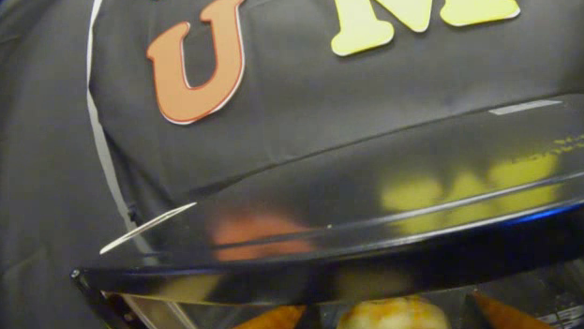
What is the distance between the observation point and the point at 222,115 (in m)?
0.656

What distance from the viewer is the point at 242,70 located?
2.045 feet

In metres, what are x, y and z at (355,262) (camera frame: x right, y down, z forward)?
(0.015, 0.027, 0.069)

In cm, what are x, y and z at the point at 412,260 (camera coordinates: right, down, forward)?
(2.7, 2.6, 6.3)

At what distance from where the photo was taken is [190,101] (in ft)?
2.284

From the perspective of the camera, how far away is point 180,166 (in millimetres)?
731

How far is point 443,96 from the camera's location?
0.459 metres

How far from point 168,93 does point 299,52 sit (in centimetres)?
38.1

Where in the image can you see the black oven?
(441, 205)

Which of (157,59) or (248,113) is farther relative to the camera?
(157,59)

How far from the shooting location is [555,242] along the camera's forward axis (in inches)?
1.87

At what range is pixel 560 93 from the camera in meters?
0.351

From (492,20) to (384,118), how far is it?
0.987 feet

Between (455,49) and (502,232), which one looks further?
(455,49)

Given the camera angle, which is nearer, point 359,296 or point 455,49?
point 359,296

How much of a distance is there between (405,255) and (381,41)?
537mm

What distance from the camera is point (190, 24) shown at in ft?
2.249

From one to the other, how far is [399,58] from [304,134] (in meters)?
0.239
